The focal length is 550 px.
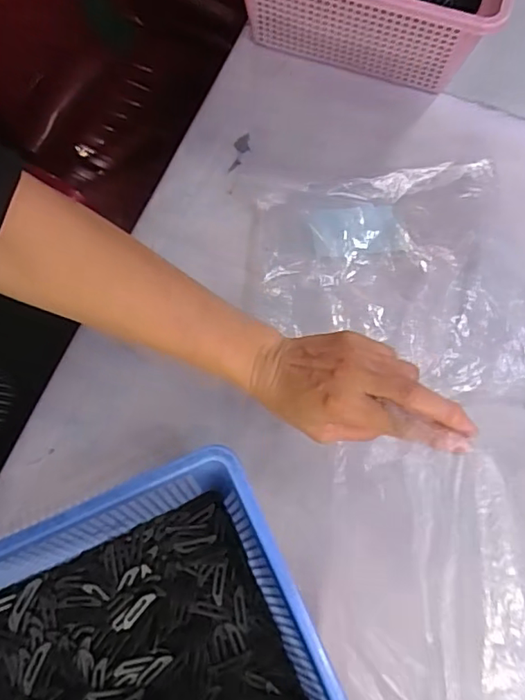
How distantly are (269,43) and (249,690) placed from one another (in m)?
0.68

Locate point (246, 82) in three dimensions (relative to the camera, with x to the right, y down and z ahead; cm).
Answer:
(-2.0, -32.7, 66.6)

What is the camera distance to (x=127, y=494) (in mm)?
409

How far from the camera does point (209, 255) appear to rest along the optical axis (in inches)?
23.27

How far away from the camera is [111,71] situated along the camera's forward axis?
88.5 cm

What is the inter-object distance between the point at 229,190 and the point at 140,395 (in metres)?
0.25

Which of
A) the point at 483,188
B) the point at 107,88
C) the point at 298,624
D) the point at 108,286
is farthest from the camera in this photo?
the point at 107,88

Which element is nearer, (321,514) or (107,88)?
(321,514)

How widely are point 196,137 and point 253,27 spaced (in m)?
0.16

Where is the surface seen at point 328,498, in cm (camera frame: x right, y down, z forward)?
(6.0, 13.4, 50.0)

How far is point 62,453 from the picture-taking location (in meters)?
0.52

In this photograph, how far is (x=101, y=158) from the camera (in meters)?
0.86

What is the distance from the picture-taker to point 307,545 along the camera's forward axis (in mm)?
490

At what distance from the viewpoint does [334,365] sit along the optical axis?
0.36 m

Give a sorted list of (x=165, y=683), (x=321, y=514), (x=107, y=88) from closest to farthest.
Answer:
(x=165, y=683) → (x=321, y=514) → (x=107, y=88)

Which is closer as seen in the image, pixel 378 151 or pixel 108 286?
pixel 108 286

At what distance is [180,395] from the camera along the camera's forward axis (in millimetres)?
538

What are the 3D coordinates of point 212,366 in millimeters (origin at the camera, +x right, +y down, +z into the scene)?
(-35, 12, 387)

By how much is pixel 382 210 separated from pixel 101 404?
36.2cm

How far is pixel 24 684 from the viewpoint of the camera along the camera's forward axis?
425mm

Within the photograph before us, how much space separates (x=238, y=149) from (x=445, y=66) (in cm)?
24.8

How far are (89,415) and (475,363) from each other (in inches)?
14.22
